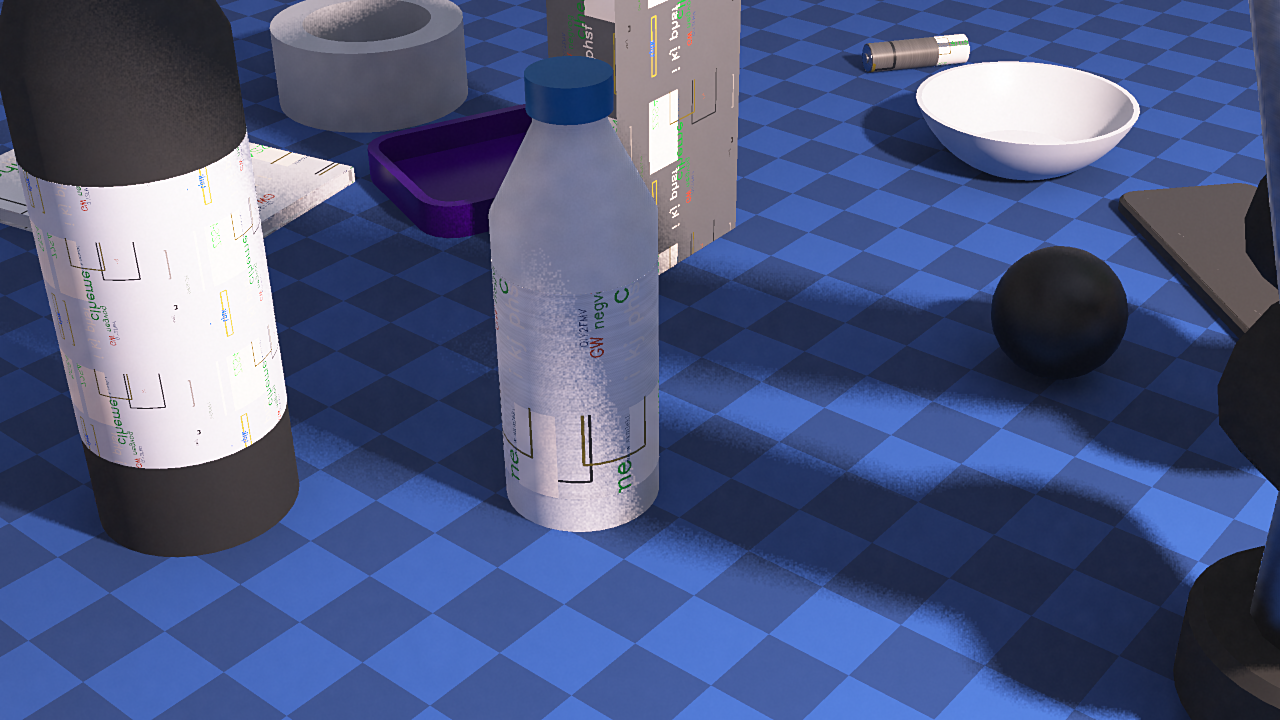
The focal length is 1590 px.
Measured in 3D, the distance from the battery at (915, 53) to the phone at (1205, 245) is twenty-seven centimetres.
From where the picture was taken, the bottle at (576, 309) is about fifty-five centimetres away.
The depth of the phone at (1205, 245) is seventy-seven centimetres.
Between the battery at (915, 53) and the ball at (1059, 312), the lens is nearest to the ball.
